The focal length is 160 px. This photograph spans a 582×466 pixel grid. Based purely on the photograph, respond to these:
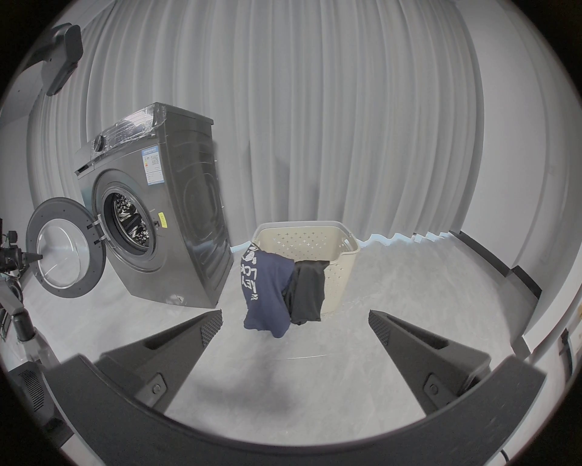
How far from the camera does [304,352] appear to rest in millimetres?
509

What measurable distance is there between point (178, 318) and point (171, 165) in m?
0.679

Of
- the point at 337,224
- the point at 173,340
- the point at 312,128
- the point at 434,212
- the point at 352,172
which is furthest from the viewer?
the point at 434,212

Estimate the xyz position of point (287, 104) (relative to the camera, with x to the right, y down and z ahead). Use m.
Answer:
(-0.023, -0.694, 0.712)

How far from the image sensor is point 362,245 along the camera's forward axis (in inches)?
46.20

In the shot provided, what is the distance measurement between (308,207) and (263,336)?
0.789 meters

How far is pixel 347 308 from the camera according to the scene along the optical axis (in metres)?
0.683

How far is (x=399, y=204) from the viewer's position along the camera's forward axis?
1.030 m

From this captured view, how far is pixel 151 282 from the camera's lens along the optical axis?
568 millimetres

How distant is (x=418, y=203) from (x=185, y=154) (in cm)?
151.1

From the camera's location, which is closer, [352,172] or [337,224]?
[337,224]

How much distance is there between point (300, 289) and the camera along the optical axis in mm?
496

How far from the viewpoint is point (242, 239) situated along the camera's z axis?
1150mm

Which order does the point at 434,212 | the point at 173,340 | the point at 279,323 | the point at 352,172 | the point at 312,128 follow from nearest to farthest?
the point at 173,340 < the point at 279,323 < the point at 312,128 < the point at 352,172 < the point at 434,212

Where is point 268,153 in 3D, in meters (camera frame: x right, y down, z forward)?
(-0.140, -0.475, 0.889)

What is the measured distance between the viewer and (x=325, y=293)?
587 millimetres

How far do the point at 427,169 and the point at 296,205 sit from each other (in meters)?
1.035

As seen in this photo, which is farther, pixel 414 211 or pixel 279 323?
pixel 414 211

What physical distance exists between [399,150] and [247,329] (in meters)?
1.354

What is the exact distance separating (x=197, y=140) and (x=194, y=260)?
47.3 cm

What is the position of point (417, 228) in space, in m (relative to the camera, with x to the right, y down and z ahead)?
(1.145, -0.030, 1.206)

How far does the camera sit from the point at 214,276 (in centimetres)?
69.9

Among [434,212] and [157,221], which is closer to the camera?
[157,221]
